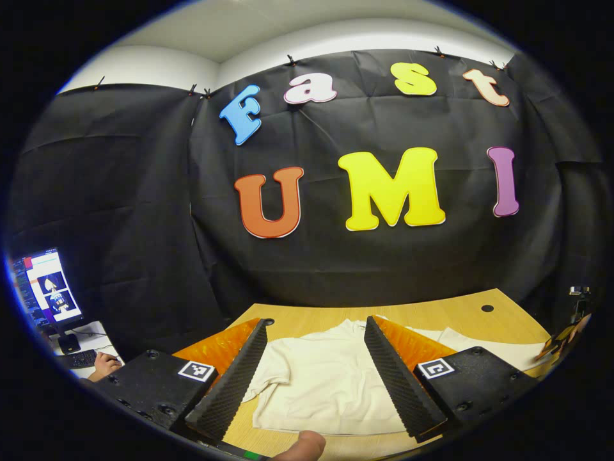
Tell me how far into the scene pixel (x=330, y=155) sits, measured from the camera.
662mm
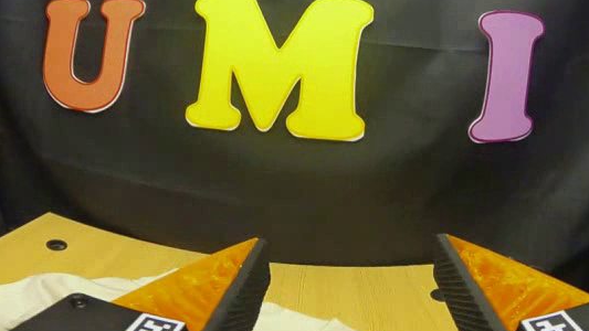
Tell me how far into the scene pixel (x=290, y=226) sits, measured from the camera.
784mm
